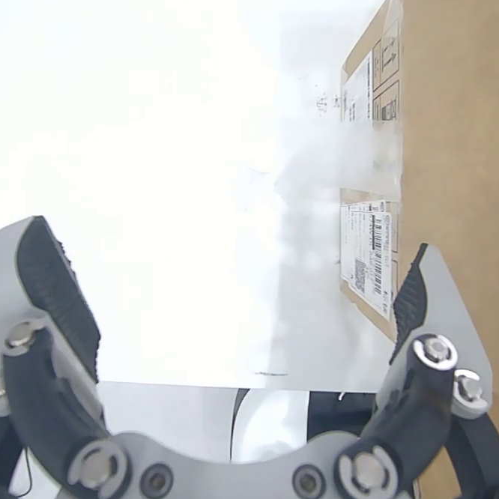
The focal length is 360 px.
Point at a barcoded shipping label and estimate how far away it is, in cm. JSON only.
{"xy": [366, 225], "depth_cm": 29.2}
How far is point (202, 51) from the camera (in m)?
0.374
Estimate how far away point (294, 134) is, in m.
0.378
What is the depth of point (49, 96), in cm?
38.3
